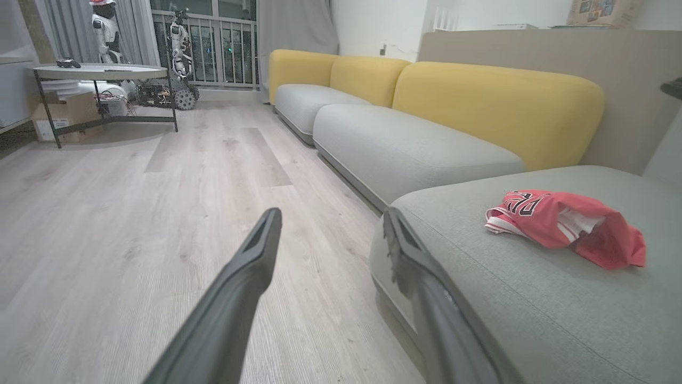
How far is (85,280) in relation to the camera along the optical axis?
71.6 centimetres

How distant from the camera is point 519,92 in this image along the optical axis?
3.735 feet

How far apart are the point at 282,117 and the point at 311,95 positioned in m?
0.596

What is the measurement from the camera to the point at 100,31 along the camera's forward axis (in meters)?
2.307

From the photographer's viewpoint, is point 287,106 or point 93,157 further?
point 287,106

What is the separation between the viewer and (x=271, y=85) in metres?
2.895

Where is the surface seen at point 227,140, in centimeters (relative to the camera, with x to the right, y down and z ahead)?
(-83.8, -32.1, 196.7)

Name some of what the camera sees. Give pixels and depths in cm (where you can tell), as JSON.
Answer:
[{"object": "round table", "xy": [101, 71], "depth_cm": 151.9}, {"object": "wood floor", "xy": [160, 213], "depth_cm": 105.1}, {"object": "seat", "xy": [479, 304]}, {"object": "sofa", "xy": [496, 107], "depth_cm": 123.6}]

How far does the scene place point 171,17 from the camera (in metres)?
2.974

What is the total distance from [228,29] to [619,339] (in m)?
4.141

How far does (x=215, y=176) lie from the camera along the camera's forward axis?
140.6 centimetres

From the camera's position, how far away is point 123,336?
23.24 inches

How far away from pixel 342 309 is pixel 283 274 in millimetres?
214

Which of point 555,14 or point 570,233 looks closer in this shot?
point 570,233

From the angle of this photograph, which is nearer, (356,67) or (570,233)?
(570,233)

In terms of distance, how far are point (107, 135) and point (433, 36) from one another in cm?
248.4

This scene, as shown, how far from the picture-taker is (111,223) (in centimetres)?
95.9

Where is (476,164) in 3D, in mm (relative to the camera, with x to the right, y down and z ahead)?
(498, -69, 944)
